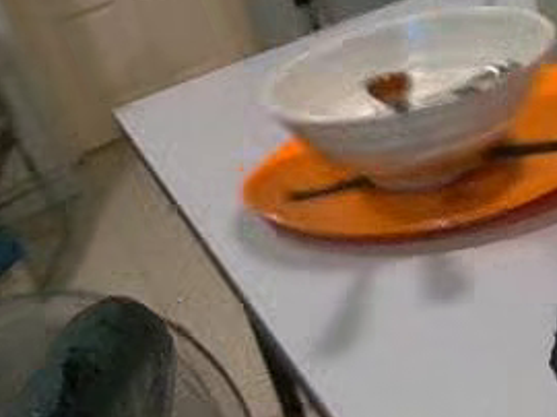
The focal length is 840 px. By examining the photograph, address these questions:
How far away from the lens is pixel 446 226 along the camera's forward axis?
40.6cm

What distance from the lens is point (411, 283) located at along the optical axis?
38.7 cm

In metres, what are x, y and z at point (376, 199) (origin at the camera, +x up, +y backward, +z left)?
(0.004, -0.456, -0.053)

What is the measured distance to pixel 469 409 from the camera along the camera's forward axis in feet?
0.99

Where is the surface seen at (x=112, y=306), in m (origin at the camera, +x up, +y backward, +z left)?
(-0.012, -0.102, 0.020)

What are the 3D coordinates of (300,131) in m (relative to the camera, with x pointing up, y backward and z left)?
(0.038, -0.425, -0.011)

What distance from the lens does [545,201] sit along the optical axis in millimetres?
414

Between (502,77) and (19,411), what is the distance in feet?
1.15

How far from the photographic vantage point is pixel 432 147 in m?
0.41

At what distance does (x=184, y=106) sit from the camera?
76.1 centimetres

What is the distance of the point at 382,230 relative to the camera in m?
0.42

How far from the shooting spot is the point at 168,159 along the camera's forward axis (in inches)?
25.59

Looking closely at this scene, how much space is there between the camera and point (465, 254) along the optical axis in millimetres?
394
